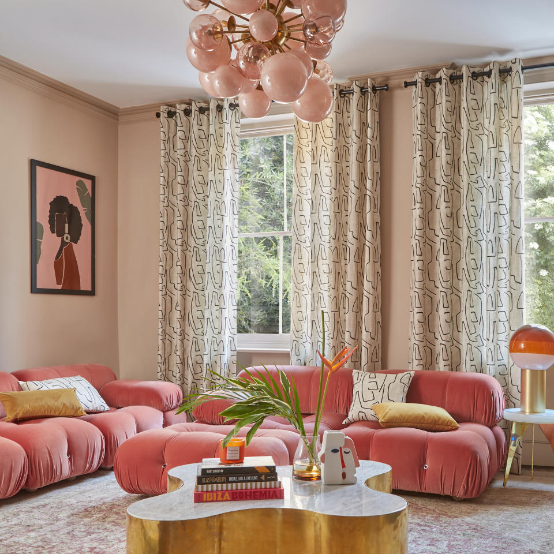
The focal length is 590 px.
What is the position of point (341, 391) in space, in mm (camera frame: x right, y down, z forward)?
(480, 854, 4426)

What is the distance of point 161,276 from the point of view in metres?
5.43

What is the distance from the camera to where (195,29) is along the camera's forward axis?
252 centimetres

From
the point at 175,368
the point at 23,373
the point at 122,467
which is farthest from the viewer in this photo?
the point at 175,368

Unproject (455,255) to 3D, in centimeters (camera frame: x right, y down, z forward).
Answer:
(137, -16, 455)

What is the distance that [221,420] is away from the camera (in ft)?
13.9

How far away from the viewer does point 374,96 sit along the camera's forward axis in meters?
4.83

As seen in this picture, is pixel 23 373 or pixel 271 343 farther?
pixel 271 343

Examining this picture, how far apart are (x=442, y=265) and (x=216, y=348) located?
2.08 m

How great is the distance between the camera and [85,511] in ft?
10.9

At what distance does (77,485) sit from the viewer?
12.7ft

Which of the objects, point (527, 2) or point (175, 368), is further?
point (175, 368)

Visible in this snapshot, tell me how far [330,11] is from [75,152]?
3525mm

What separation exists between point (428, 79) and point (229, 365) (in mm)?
2873

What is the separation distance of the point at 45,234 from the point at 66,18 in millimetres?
1769

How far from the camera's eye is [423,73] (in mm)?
4645

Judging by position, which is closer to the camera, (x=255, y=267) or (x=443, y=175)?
(x=443, y=175)

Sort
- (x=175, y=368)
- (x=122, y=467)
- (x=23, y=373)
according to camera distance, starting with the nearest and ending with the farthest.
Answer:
(x=122, y=467) → (x=23, y=373) → (x=175, y=368)

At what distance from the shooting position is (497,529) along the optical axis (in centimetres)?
302

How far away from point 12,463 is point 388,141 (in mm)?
3577

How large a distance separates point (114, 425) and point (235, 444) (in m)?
2.02

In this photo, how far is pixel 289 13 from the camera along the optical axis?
273cm

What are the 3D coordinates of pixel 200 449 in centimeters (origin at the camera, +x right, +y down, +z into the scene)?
(-43, 96, 331)
